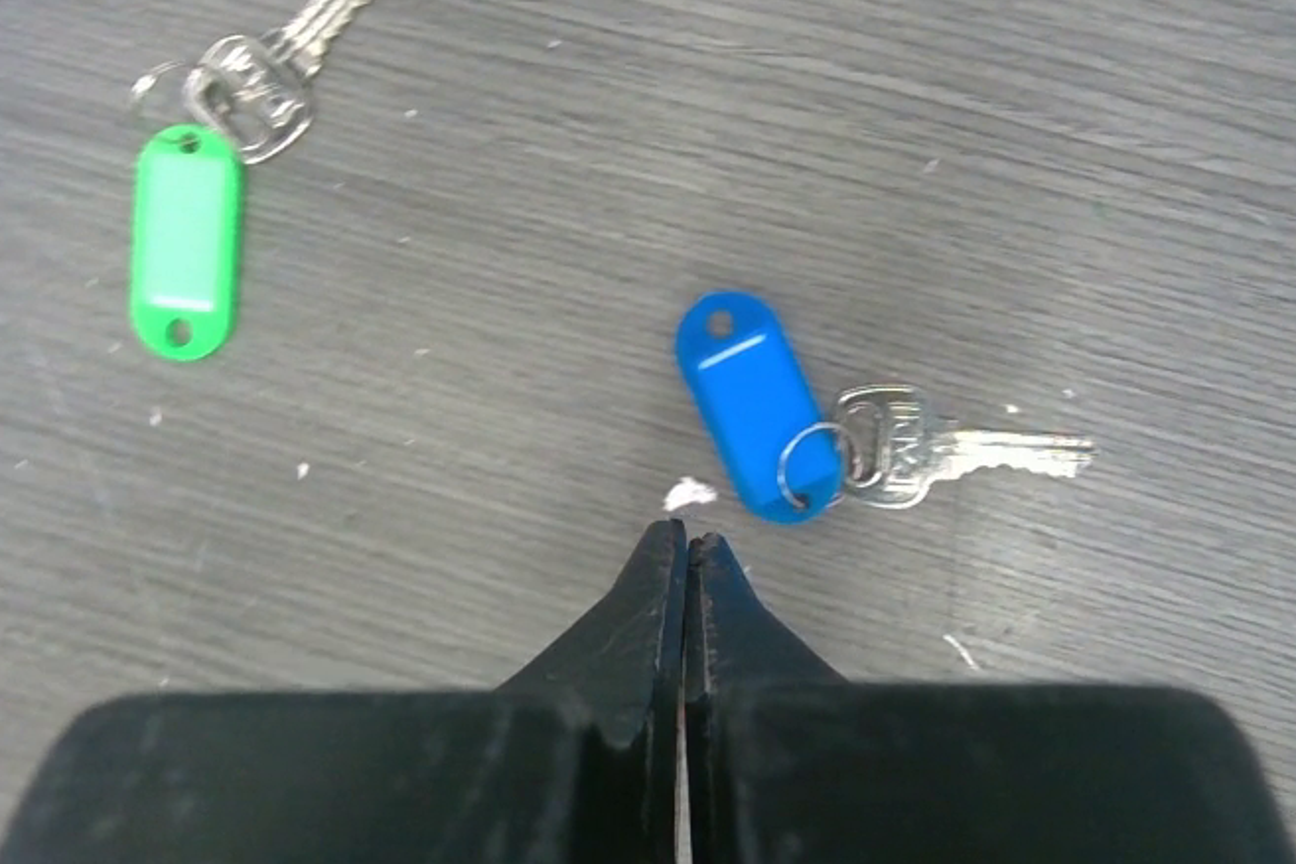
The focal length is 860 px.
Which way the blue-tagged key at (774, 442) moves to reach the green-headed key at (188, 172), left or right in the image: left.
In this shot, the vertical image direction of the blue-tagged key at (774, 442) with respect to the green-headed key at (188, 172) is down.
